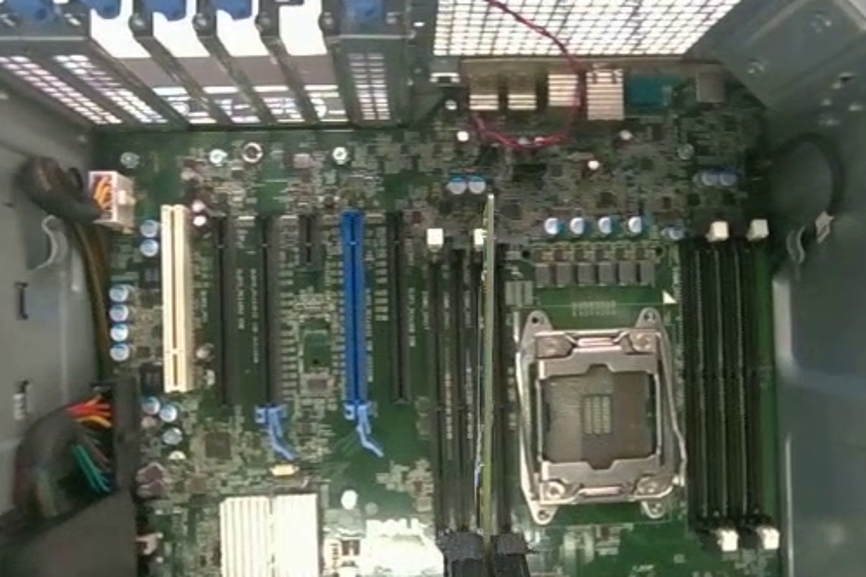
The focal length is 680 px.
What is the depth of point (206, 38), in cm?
22.4
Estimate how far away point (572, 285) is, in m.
0.335
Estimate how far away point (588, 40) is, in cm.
28.4
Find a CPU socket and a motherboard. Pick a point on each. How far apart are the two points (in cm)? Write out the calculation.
CPU socket: pixel (600, 435), depth ≈ 33.2 cm
Motherboard: pixel (400, 337), depth ≈ 32.6 cm
Difference in the image plane ≈ 10.8 cm
Depth difference = 33.2 - 32.6 = 0.6 cm
Distance = √(difference in the image plane² + depth difference²) = √(10.8² + 0.6²) = 10.8 cm
